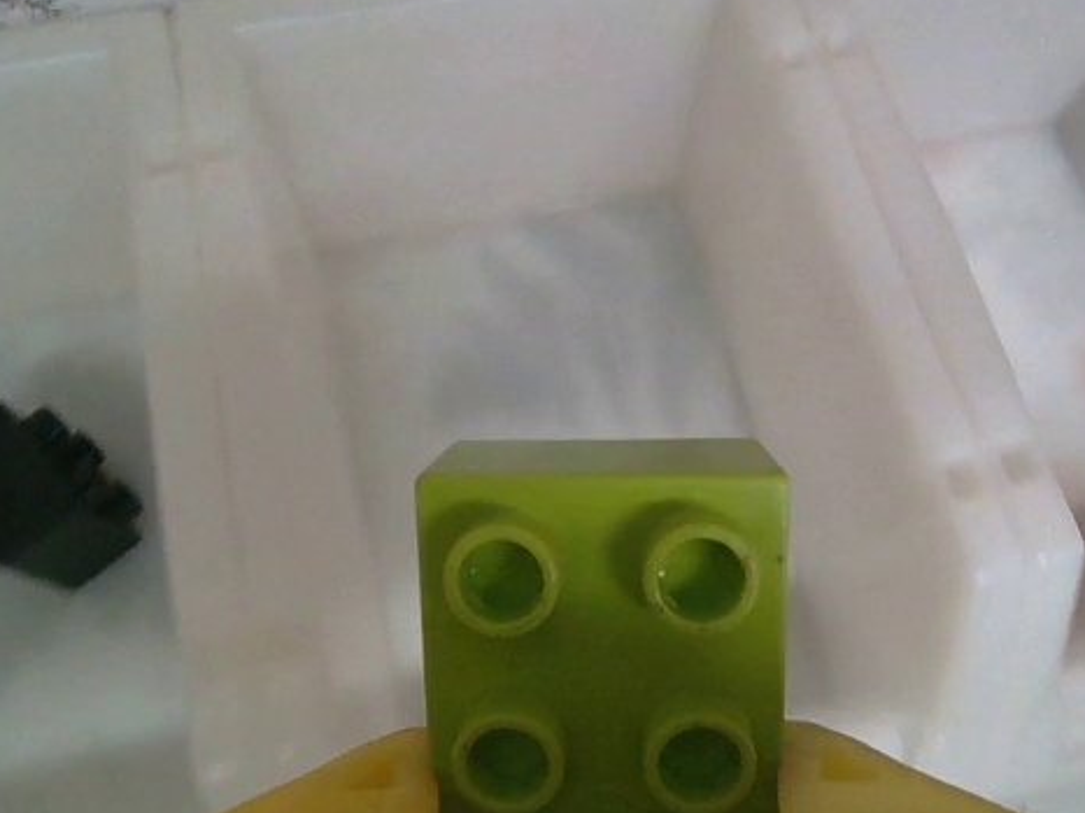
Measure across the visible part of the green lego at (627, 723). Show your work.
Actual size ~ 3.1 cm
Opposite edges: (429, 723), (781, 723)
Apparent size = 781 - 429 = 352 px
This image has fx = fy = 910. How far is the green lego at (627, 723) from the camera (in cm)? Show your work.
Distance from the camera = focal length * actual size / apparent size = 910 * 3.1 / 352 = 8.0 cm
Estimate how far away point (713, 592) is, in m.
0.077
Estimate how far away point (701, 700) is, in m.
0.077
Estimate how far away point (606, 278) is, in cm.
24.4
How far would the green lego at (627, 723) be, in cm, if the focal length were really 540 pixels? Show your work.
Distance from the camera = focal length * actual size / apparent size = 540 * 3.1 / 352 = 4.8 cm
